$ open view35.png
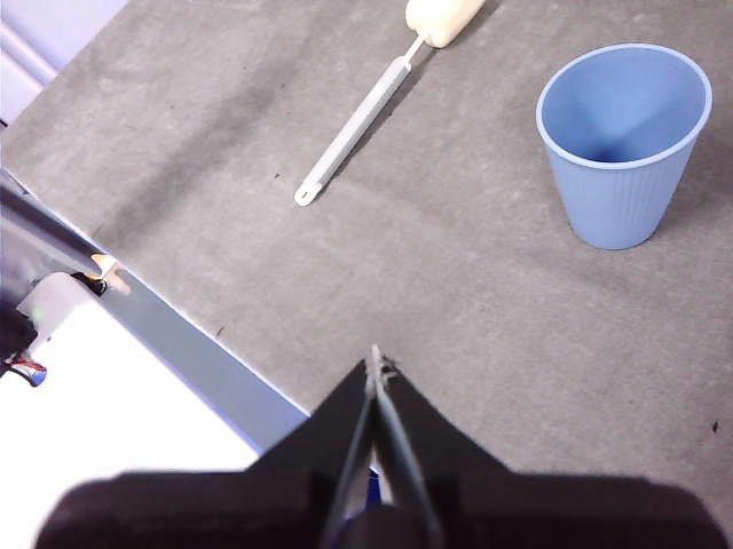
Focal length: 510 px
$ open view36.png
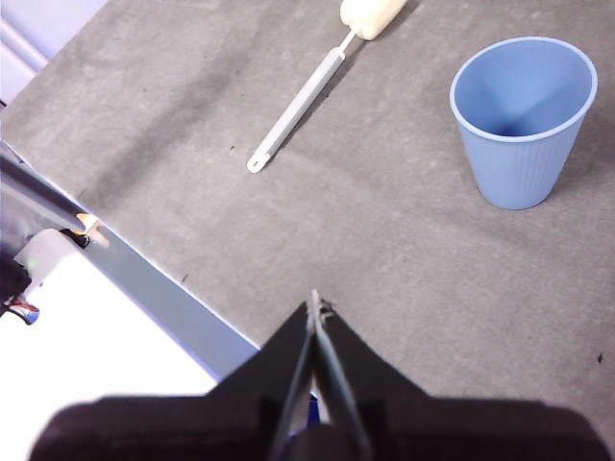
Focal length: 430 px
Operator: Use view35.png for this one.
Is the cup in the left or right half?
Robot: right
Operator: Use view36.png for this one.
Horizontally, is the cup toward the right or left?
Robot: right
